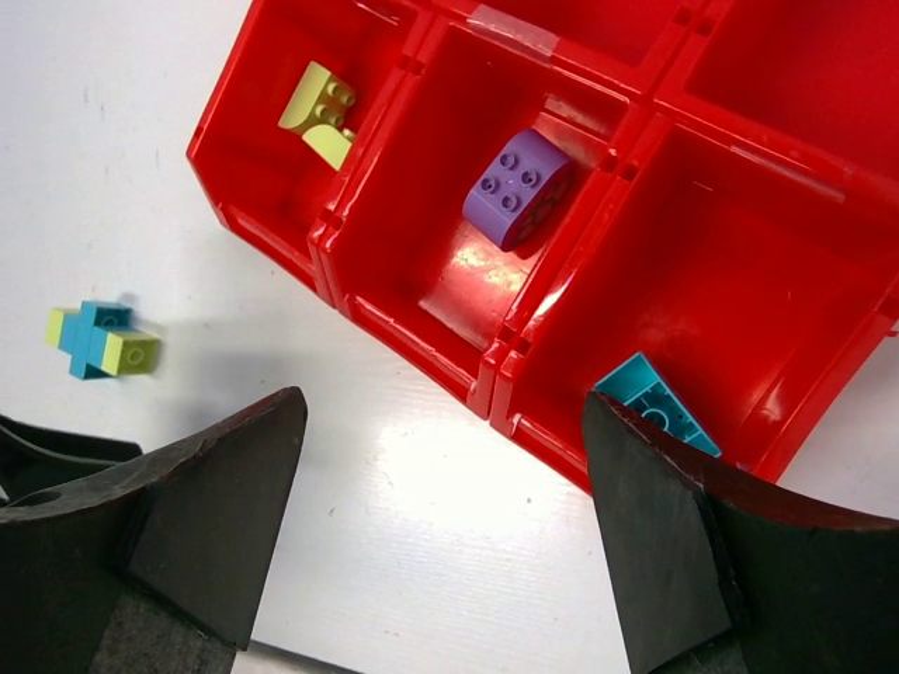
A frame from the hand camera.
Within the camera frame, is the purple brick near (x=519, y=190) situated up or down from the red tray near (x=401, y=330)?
Up.
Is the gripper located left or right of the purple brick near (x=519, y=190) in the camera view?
Left.
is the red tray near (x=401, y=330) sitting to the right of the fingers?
No.
